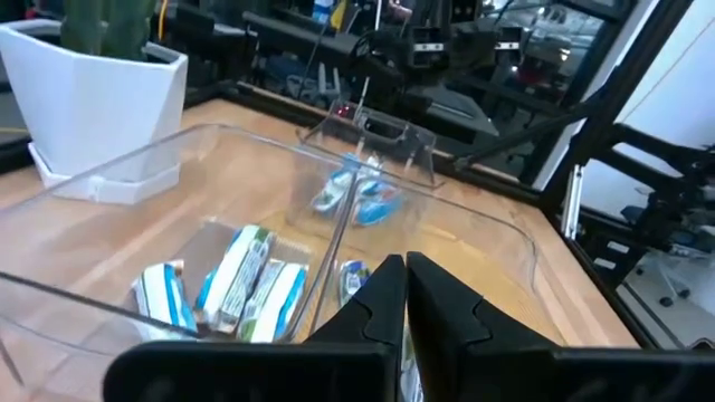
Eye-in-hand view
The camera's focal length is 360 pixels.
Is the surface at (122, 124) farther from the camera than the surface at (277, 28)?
nope
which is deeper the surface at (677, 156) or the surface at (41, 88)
The surface at (677, 156) is the farther one.
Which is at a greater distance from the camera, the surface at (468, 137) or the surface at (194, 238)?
the surface at (468, 137)
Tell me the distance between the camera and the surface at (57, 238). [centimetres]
I'd estimate 29.8 cm.
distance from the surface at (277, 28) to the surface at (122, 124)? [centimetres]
Approximately 78.0 cm.
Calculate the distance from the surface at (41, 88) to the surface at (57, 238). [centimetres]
It comes to 12.5 cm.
